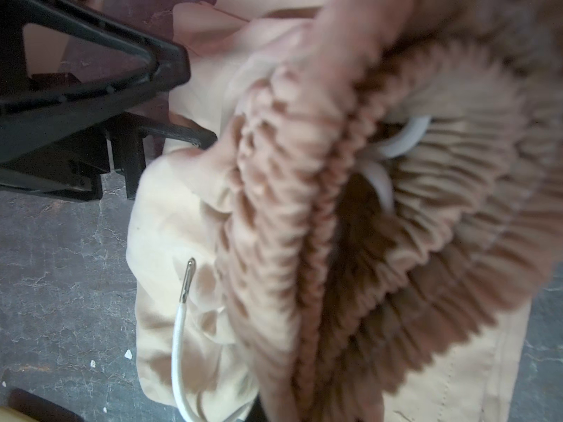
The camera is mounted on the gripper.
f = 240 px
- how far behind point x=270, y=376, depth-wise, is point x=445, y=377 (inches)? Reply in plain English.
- Roughly 3.6 inches farther from the camera.
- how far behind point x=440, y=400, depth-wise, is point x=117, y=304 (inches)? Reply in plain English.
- Roughly 3.8 inches farther from the camera.
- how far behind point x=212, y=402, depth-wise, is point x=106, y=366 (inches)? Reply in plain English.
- Roughly 3.0 inches farther from the camera.
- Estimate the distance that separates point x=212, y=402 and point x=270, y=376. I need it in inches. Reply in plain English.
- Around 6.1 inches.
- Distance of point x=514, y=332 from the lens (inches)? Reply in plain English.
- About 5.6 inches.
